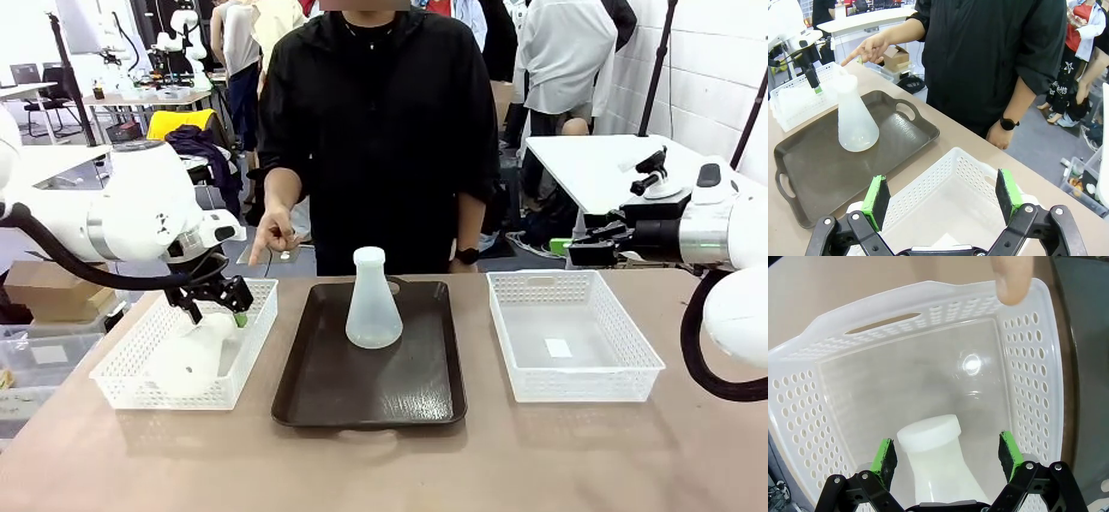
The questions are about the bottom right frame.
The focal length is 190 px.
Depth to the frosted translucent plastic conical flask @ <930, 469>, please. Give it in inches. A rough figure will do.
5 inches
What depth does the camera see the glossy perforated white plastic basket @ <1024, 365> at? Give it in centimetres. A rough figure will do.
15 centimetres
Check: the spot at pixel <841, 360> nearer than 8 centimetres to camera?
no
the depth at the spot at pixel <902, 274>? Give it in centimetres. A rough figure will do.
16 centimetres
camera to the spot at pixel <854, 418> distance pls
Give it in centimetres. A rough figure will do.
18 centimetres
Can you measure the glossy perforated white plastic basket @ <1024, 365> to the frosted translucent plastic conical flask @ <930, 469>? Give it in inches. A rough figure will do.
4 inches
